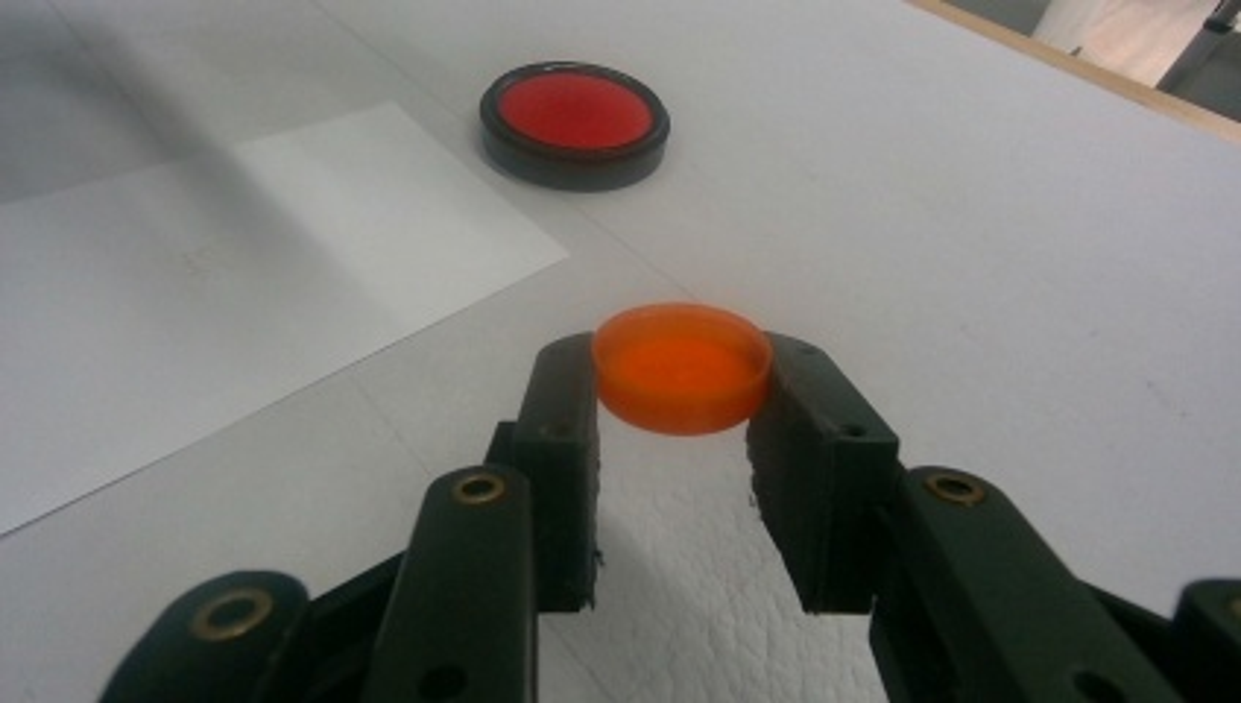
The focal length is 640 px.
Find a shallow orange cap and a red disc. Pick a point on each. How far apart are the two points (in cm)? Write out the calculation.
Shallow orange cap: pixel (683, 355), depth ≈ 8.6 cm
Red disc: pixel (575, 109), depth ≈ 23.1 cm
Offset in the image plane ≈ 9.1 cm
Depth offset = 23.1 − 8.6 = 14.5 cm
Total distance = √(offset in the image plane² + depth offset²) = √(9.1² + 14.5²) = 17.1 cm
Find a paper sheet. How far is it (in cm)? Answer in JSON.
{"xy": [212, 273], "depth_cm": 17.3}
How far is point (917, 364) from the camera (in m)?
0.183
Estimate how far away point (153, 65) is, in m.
0.237
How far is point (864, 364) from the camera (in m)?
0.180
